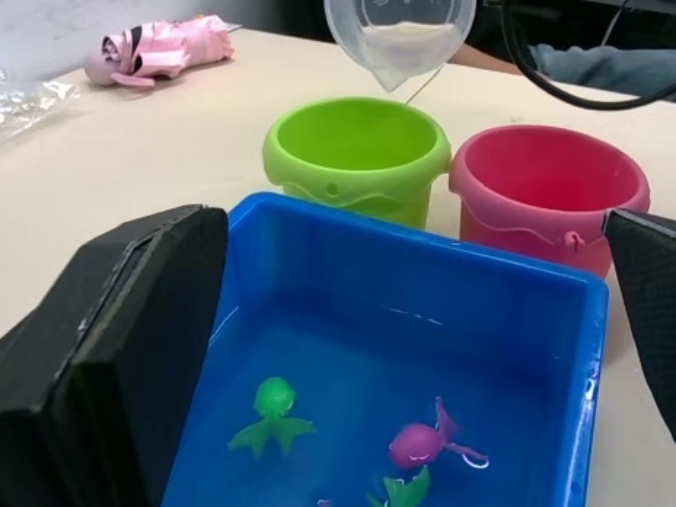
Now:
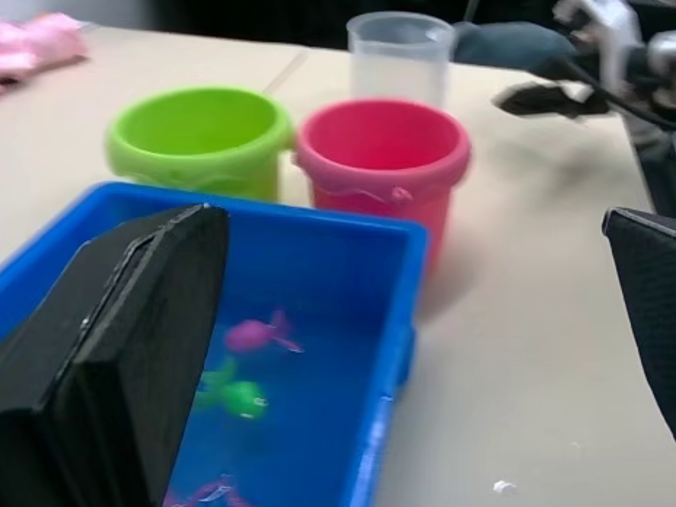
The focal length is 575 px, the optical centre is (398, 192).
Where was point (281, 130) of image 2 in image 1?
[442, 152]
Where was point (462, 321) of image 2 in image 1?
[627, 387]
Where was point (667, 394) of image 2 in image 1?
on the gripper
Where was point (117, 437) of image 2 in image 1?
on the gripper
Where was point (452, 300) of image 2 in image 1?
[613, 360]
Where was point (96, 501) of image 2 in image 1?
on the gripper
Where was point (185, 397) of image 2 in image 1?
on the gripper
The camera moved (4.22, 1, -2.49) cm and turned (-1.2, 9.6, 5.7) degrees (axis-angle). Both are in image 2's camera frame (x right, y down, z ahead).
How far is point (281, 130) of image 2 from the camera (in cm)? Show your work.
Match in image 1: (442, 152)
Lens distortion: small
Corrected for the turn = (442, 152) rotated by (1.2, -9.6, -5.7) degrees = (341, 140)
Parallax in x = 341 - 281 = 60 px
Pixels from centre = 341 - 398 = -57 px
Depth = (focal length * move right - pixels from centre * move ahead) / parallax = (575 * 4.22 - (-57) * (-2.49)) / 60 = (2426.5 - 141.93) / 60 = 2284.57 / 60 = 38.1 cm
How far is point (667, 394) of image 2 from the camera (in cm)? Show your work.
Match in image 1: it moves with the camera, so can't triangulate
Depth by eye ~ 8.0 cm
